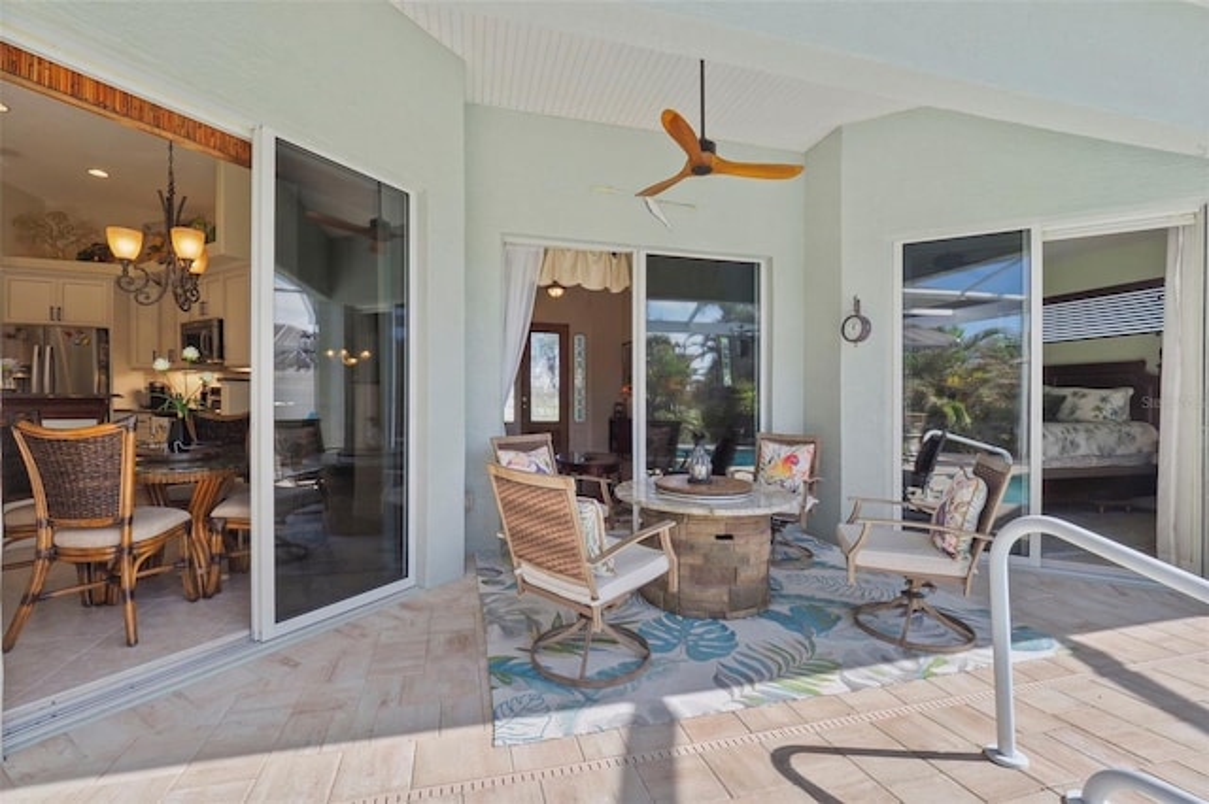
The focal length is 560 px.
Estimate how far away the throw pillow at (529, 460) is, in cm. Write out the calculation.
Edges: (499, 464), (554, 460)
Actual size: about 37.9 cm
Size in the image = sqrt((554 - 499)^2 + (464 - 460)^2) = 55 px
Depth = focal length * actual size / size in the image = 560 * 37.9 / 55 = 385.9 cm
